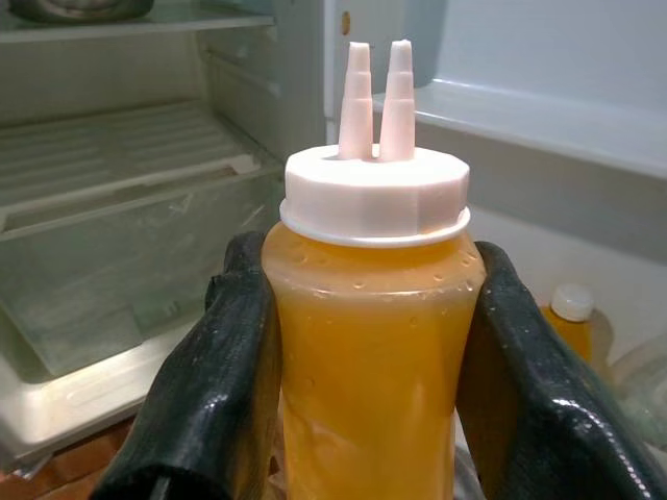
The range from the camera to pixel (283, 26) is 45.2 centimeters.
The direct distance between pixel (283, 26) and pixel (163, 134) works out to 23.8 centimeters.
Pixel (428, 400) appears at a camera distance of 7.6 centimeters.
In camera coordinates, pixel (100, 461) has a depth of 57.2 centimeters.
For pixel (242, 334) versus pixel (163, 134), closer to the camera is pixel (242, 334).
